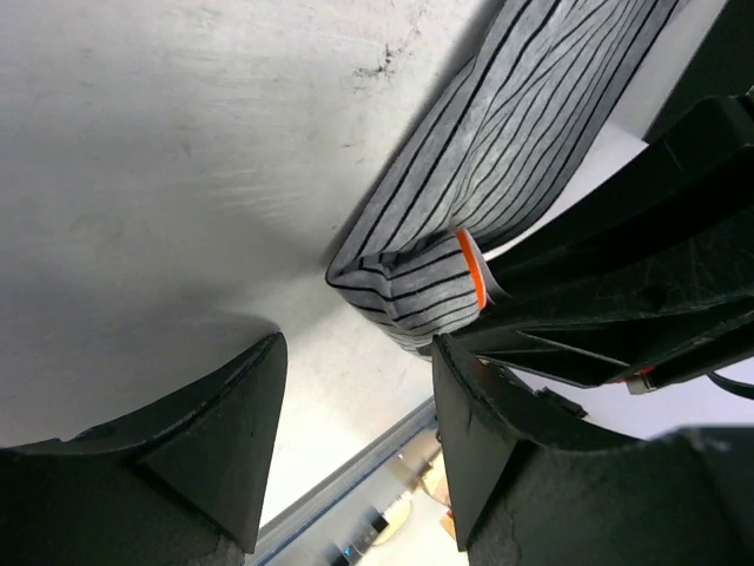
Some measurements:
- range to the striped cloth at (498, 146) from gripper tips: 7.7 centimetres.
